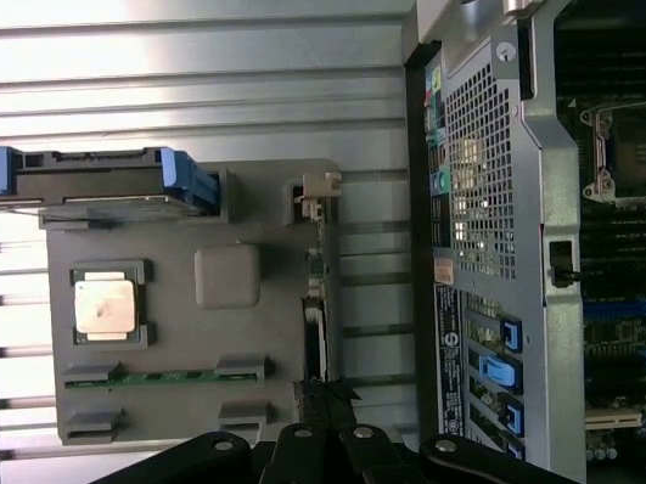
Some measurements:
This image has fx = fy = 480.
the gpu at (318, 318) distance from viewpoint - 28.9 cm
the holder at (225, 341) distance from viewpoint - 36.0 cm
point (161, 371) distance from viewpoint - 35.3 cm
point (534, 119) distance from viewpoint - 22.0 cm
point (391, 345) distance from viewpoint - 37.5 cm
